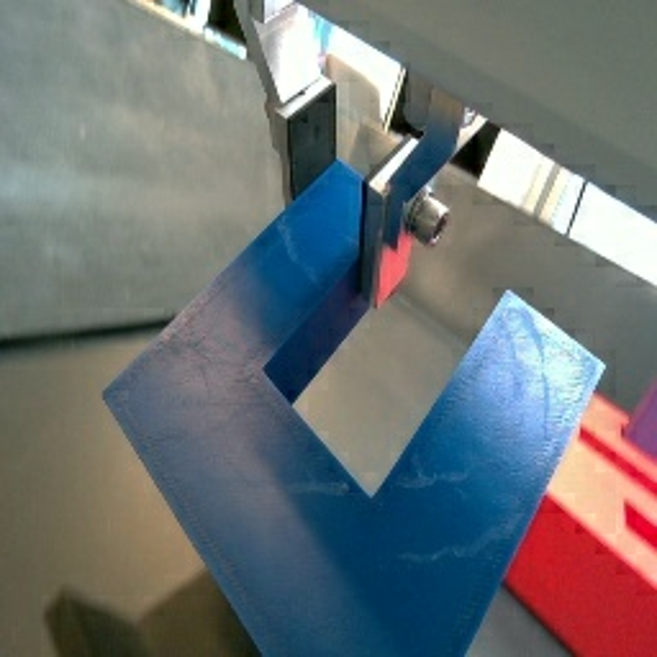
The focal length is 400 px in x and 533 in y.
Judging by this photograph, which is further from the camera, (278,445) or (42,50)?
(42,50)

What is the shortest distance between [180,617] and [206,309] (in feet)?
0.296

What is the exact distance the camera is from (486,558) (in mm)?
127

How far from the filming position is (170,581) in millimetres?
162

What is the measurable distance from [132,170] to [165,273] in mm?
61

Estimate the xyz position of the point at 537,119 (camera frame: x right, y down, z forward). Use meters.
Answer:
(0.048, -0.035, 0.088)

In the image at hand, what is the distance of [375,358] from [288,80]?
252 mm

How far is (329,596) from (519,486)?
70 mm

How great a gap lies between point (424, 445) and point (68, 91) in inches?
11.22

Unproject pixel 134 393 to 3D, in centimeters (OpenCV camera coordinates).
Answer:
(-7.4, 2.0, 15.8)

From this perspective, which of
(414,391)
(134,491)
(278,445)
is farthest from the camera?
(414,391)

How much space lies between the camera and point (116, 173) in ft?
0.925

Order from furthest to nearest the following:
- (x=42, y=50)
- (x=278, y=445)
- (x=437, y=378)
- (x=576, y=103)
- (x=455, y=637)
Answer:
1. (x=437, y=378)
2. (x=42, y=50)
3. (x=278, y=445)
4. (x=455, y=637)
5. (x=576, y=103)

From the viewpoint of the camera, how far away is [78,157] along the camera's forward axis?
262mm

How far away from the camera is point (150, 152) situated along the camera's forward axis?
307 millimetres

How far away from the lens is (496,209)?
51.8cm

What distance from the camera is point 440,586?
12.4 centimetres

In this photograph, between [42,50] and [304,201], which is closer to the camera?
[304,201]

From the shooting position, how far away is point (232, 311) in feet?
0.567

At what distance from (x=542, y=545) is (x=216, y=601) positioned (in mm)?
176

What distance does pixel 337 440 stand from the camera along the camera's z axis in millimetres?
276

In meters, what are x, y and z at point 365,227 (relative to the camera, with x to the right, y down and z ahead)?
(0.019, -0.032, 0.170)

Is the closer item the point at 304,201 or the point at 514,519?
the point at 514,519
